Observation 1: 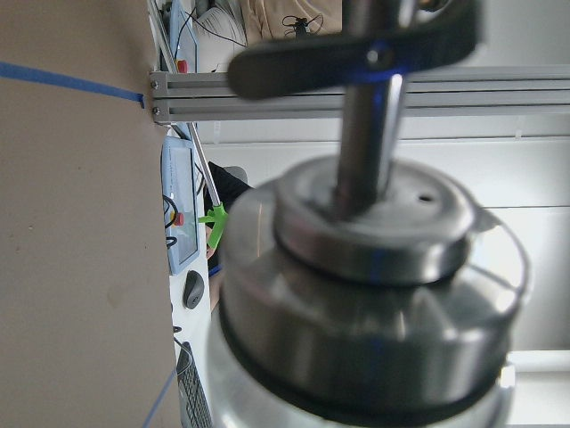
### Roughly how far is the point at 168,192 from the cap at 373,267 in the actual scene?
Roughly 774 mm in a straight line.

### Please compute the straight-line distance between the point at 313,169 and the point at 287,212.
About 27 mm apart.

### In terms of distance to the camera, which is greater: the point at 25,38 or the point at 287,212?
The point at 25,38 is more distant.

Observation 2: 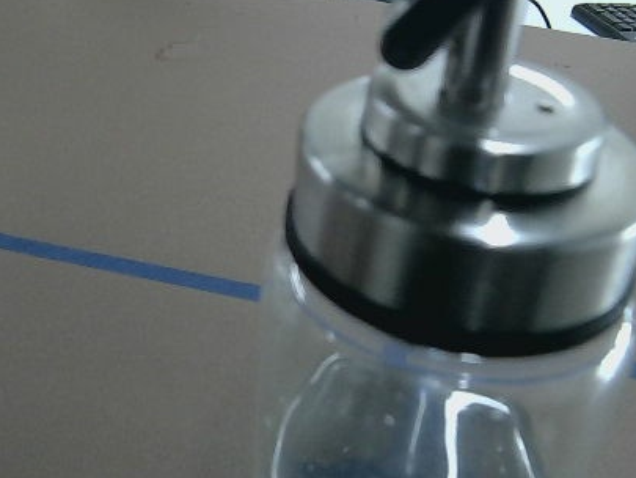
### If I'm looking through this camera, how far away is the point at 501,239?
86 mm, roughly.

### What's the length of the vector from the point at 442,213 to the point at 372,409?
Around 34 mm, point to point.

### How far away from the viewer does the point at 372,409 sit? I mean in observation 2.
The point at 372,409 sits about 106 mm away.

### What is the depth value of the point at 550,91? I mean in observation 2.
Looks like 102 mm.

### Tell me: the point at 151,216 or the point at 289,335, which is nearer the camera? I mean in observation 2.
The nearer one is the point at 289,335.

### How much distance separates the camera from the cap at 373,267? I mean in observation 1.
127 mm, roughly.

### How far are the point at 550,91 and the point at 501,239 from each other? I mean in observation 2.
About 28 mm apart.

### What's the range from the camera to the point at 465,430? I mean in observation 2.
The point at 465,430 sits about 107 mm away.

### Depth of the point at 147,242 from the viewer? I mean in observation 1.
532 mm from the camera.

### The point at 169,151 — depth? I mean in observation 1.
869 mm, roughly.

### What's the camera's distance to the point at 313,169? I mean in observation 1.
Its depth is about 160 mm.

